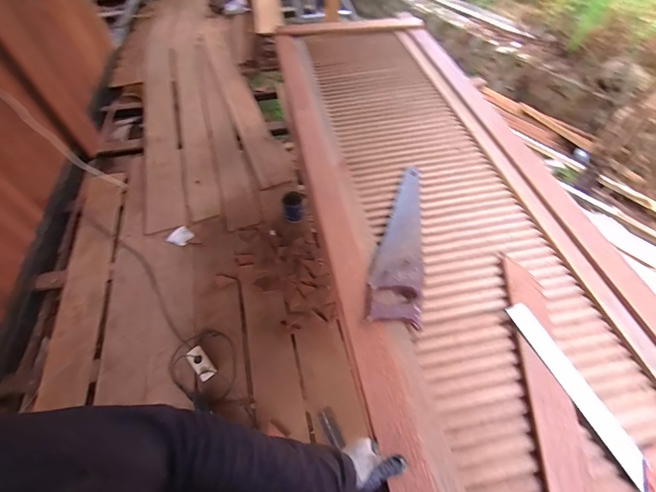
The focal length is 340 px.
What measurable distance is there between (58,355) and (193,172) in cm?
116.3

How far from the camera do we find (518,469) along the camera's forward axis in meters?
0.505

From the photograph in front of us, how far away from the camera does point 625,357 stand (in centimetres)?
59.8

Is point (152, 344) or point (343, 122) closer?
point (343, 122)

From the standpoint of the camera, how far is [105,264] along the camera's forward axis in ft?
5.511

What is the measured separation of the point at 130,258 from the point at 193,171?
0.662 m

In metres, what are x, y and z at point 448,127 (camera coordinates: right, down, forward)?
(0.362, -0.355, 1.012)

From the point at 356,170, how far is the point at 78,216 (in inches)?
67.37

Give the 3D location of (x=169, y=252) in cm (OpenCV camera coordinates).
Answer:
(-80.6, 3.2, 172.0)

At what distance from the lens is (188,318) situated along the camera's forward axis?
1507 millimetres

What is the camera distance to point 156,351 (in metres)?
1.420

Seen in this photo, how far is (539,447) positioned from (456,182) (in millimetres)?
594

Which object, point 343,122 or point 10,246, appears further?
point 10,246

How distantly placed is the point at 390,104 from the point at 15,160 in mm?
1433

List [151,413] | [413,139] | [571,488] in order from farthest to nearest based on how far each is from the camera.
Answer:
[413,139] > [571,488] > [151,413]

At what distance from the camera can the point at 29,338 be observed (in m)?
1.568

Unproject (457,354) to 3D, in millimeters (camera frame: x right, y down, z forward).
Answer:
(236, 197, 614)

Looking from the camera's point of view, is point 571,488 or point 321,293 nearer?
point 571,488

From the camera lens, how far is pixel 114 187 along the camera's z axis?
6.536ft

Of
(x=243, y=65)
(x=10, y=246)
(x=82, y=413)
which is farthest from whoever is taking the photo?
(x=243, y=65)

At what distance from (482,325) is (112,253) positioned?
1776 mm

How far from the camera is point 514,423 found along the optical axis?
0.543 m

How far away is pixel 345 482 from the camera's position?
1.425ft
